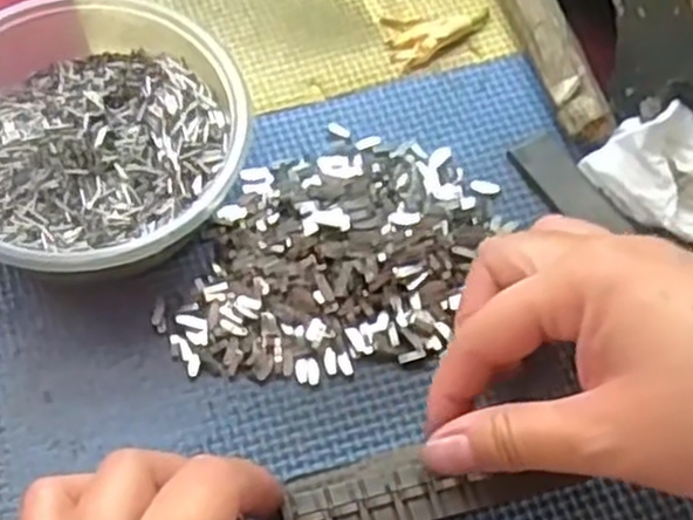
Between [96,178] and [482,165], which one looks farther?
[482,165]

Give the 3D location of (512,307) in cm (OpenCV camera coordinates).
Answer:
(4.7, 1.5, 26.2)

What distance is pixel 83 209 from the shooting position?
293 millimetres

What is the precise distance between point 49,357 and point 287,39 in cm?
17.3

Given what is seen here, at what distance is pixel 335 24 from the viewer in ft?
1.274

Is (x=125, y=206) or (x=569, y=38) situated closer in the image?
(x=125, y=206)

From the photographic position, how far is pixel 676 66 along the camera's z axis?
340 millimetres

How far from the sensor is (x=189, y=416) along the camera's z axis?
289 millimetres

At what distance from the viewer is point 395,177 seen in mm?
338

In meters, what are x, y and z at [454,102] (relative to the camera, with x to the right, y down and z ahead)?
(0.042, -0.063, 0.374)

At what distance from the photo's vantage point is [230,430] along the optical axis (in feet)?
0.945

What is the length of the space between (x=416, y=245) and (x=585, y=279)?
0.081 m

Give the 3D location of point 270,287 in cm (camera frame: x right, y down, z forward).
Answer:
(-2.7, 1.0, 30.4)

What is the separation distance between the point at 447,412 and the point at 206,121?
0.130 m

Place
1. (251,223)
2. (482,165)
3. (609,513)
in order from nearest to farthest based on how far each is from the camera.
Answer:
(609,513), (251,223), (482,165)

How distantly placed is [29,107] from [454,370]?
18.2 cm

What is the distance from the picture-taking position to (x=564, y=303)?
0.830 feet

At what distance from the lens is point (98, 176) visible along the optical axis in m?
0.303

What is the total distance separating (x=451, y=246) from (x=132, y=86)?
13.1cm

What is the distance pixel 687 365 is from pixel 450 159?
0.486 ft

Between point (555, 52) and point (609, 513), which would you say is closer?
point (609, 513)

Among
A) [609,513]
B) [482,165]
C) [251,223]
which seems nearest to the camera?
[609,513]

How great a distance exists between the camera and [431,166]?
350mm
